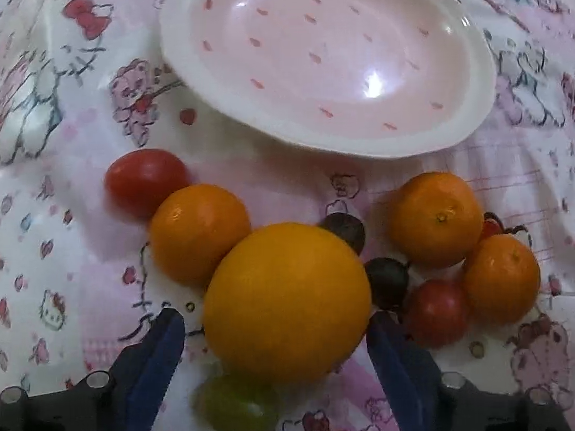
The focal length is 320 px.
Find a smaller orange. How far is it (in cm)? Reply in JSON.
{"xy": [200, 221], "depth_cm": 11.8}
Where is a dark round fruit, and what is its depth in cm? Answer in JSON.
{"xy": [344, 225], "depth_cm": 14.3}
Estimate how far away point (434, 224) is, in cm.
12.5
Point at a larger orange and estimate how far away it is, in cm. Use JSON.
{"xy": [288, 302], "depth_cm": 9.8}
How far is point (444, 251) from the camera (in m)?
0.127
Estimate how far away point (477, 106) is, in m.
0.140
